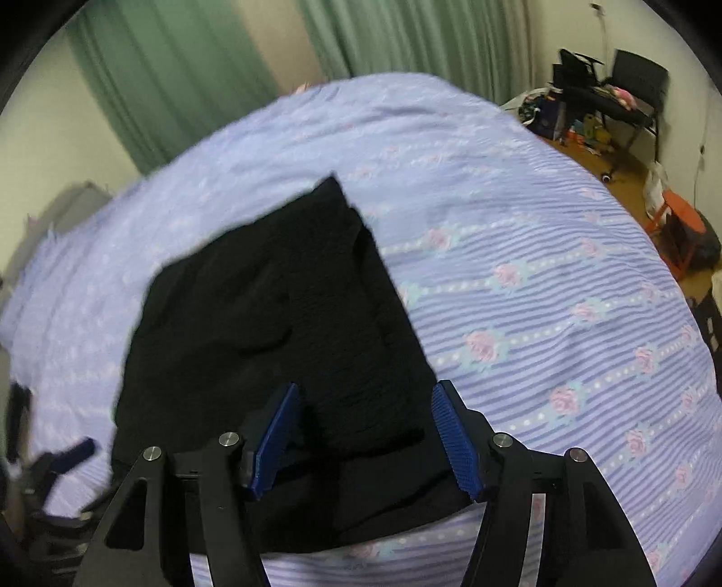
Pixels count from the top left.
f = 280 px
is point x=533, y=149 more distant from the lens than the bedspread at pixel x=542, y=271 yes
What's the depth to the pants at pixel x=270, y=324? The pants at pixel x=270, y=324 is at a depth of 17.9 cm.
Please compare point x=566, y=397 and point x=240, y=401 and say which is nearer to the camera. Comparing how far point x=566, y=397 and point x=240, y=401 are from the camera, the nearer is point x=566, y=397.
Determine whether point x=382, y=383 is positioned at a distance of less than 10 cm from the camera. no
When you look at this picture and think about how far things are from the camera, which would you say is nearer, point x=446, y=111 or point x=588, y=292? Checking point x=446, y=111 against point x=588, y=292, the one with less depth is point x=588, y=292.
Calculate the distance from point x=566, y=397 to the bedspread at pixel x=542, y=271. From point x=566, y=397 to the bedspread at pixel x=542, y=271 it is 9.4 cm.
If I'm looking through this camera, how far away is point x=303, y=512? Point x=303, y=512 appears at a camera distance of 11.3 cm.
